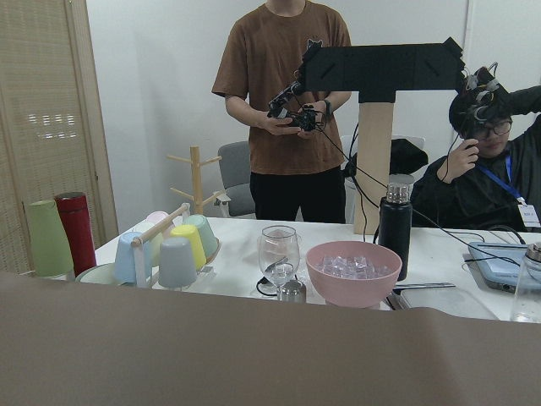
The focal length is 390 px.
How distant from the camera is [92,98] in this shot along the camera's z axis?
1.93m

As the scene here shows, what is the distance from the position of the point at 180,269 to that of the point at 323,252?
1.061 ft

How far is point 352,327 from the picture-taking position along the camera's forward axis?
576 mm

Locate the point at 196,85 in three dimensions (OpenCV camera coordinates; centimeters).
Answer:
(-47.6, -76.4, 251.4)

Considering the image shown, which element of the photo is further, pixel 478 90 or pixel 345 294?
pixel 478 90

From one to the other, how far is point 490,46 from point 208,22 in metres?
1.64

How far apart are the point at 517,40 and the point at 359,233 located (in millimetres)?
1767

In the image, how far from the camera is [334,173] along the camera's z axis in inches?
65.14

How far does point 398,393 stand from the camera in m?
0.45

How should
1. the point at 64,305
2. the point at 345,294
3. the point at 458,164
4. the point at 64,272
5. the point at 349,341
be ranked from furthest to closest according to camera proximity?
the point at 458,164 → the point at 64,272 → the point at 345,294 → the point at 64,305 → the point at 349,341

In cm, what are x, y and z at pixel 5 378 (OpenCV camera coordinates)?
(-33.1, 21.6, 48.6)

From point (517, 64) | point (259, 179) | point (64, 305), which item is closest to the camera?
point (64, 305)

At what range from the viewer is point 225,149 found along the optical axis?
7.341ft

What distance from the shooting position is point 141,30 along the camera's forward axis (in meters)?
2.44

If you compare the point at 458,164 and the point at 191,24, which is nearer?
the point at 458,164

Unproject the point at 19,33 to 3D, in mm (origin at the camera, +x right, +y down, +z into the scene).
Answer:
(-945, -647, 1468)

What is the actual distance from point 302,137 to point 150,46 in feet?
4.89

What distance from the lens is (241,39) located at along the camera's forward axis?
1.49m

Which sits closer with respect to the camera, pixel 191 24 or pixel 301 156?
pixel 301 156

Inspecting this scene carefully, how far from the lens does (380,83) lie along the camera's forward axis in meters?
1.08

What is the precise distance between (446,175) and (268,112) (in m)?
0.65

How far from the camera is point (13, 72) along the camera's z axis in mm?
1456

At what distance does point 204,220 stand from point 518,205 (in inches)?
42.33
